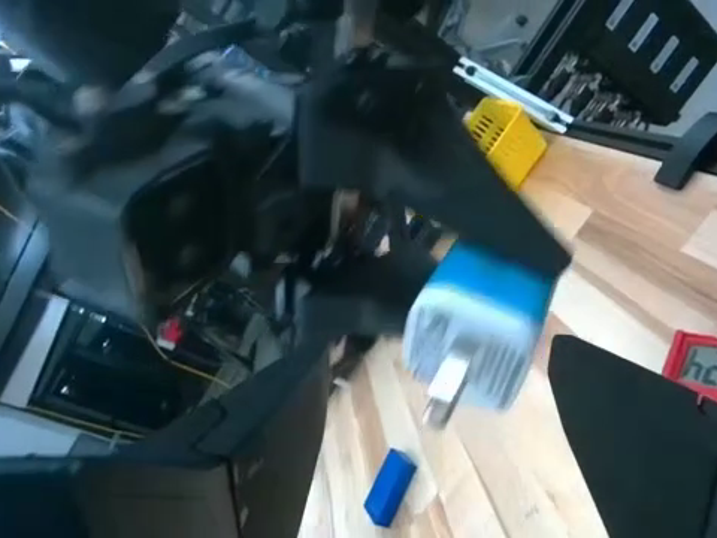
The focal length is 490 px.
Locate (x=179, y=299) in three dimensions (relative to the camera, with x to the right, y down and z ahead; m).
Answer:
(-0.055, 0.009, 0.154)

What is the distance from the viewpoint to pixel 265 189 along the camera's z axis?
16.1cm

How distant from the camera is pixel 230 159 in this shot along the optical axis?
154mm

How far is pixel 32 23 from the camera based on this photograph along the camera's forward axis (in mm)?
163

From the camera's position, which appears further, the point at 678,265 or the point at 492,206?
the point at 678,265

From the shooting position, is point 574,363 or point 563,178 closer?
point 574,363

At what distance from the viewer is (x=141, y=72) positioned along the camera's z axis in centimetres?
18.2

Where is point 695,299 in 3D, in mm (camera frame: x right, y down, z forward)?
(204, 19, 274)

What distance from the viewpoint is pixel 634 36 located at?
22.11 inches

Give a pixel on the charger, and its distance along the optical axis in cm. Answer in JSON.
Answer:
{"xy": [477, 332], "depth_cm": 11.9}

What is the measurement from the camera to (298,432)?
0.082 meters

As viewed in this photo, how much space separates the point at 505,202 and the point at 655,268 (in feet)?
0.791

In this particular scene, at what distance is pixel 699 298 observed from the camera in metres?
0.272

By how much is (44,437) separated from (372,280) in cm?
479.4

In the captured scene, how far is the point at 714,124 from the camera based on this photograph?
1.027 feet

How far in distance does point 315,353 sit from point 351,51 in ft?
0.298

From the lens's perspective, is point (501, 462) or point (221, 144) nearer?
point (221, 144)

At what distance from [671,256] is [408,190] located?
260mm
